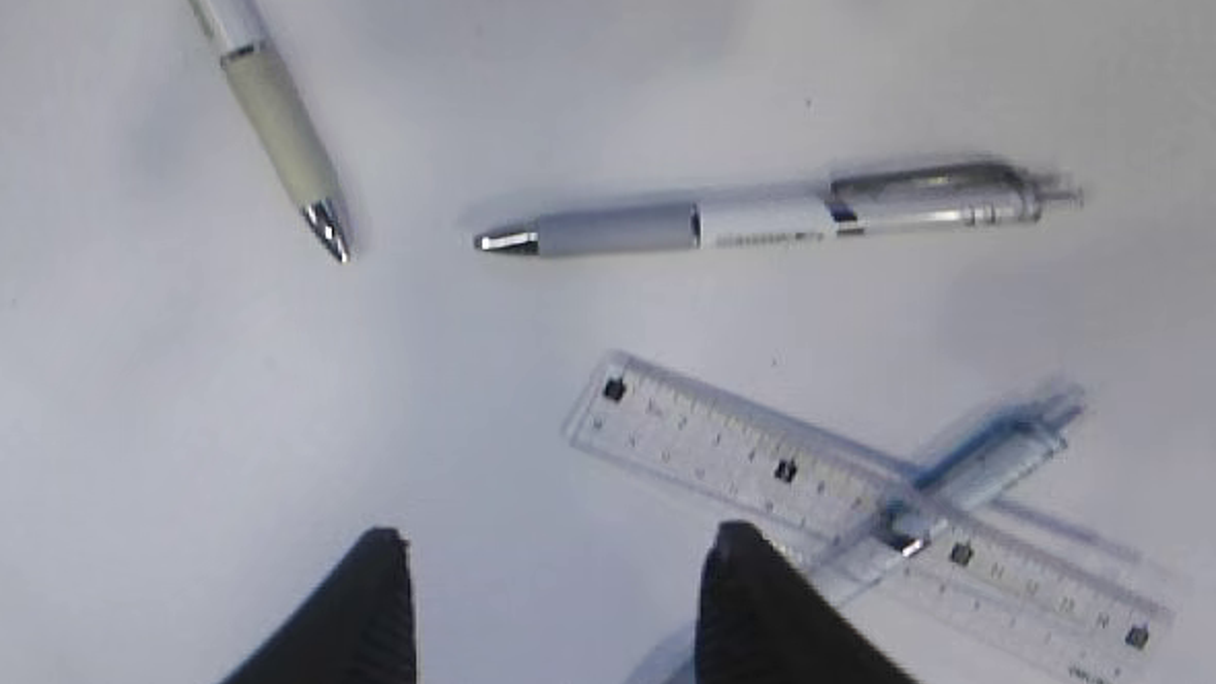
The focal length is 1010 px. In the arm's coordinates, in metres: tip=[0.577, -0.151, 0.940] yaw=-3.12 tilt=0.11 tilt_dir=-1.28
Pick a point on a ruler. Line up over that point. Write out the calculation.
Ruler: at (763, 466)
Going straight down, the gripper lands at: (555, 262)
Gap right in the image ≈ 0.056 m
Gap up in the image ≈ -0.053 m
Image right, in the arm's axes = (cos(yaw), sin(yaw)) = (cos(-3.12), sin(-3.12)) = (-1.000, -0.022)
Image up, in the arm's axes = (-sin(yaw), cos(yaw)) = (0.022, -1.000)
Move = gap right × image right + gap up × image up = 0.056 × (-1.000, -0.022) + (-0.053) × (0.022, -1.000) = (-0.057, 0.052) m
New position = tip + move = (0.577, -0.151) + (-0.057, 0.052) = (0.520, -0.099) m
Length of the move = √((-0.057)² + 0.052²) = 0.077 m
Already lined up (within 0.02 m)? 0.077 ≥ 0.02, so no
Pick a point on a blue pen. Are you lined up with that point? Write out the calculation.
Blue pen: at (980, 454)
Going straight down, the gripper lands at: (555, 262)
Gap right in the image ≈ 0.112 m
Gap up in the image ≈ -0.049 m
Image right, in the arm's axes = (cos(yaw), sin(yaw)) = (cos(-3.12), sin(-3.12)) = (-1.000, -0.022)
Image up, in the arm's axes = (-sin(yaw), cos(yaw)) = (0.022, -1.000)
Move = gap right × image right + gap up × image up = 0.112 × (-1.000, -0.022) + (-0.049) × (0.022, -1.000) = (-0.113, 0.047) m
New position = tip + move = (0.577, -0.151) + (-0.113, 0.047) = (0.464, -0.104) m
Length of the move = √((-0.113)² + 0.047²) = 0.122 m
Lined up (within 0.02 m)? 0.122 ≥ 0.02, so no
